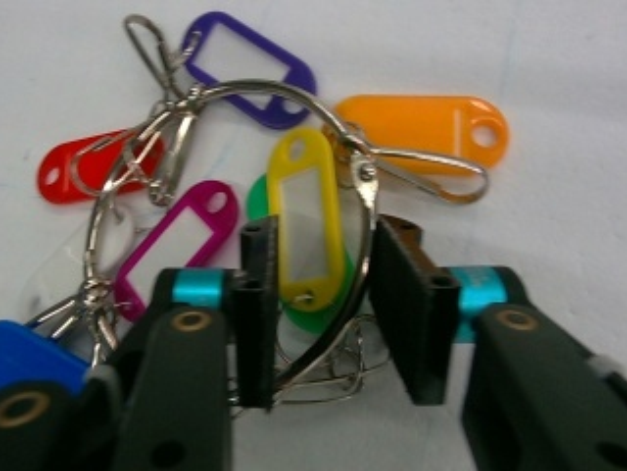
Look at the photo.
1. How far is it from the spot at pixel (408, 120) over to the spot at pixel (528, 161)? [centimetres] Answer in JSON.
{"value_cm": 3.3}
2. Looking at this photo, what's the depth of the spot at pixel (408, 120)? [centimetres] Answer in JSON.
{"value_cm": 11.7}
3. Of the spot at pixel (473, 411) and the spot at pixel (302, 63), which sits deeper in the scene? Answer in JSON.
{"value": "spot at pixel (302, 63)"}
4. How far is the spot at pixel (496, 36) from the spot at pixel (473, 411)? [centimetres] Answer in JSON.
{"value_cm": 10.1}
